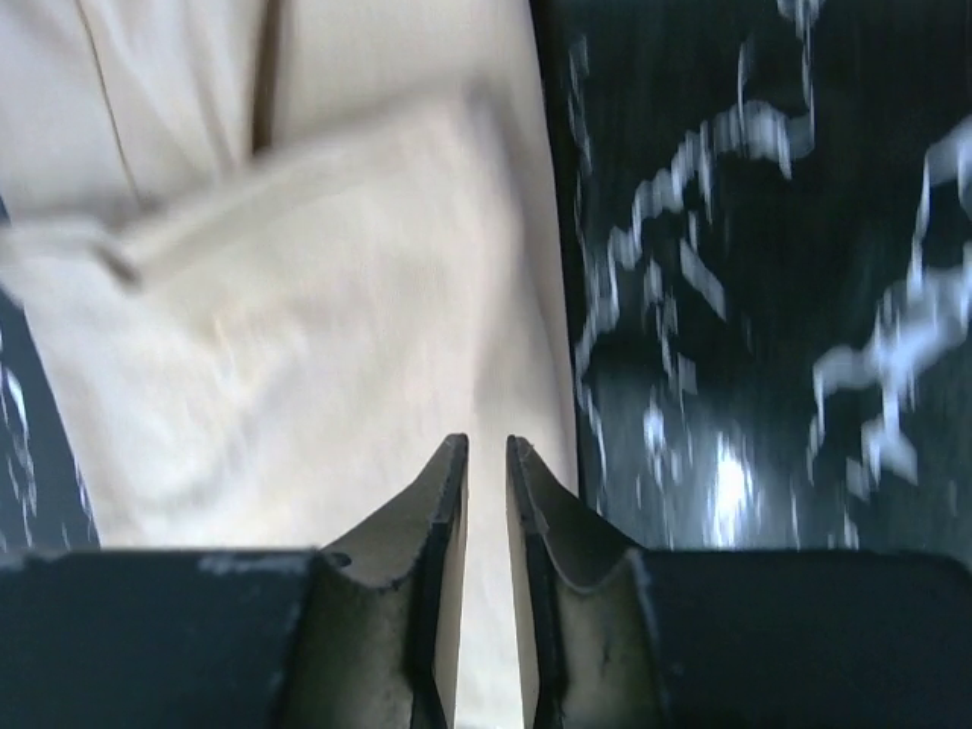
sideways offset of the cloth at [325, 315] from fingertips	Left 5 cm
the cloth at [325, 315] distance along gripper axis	6 cm
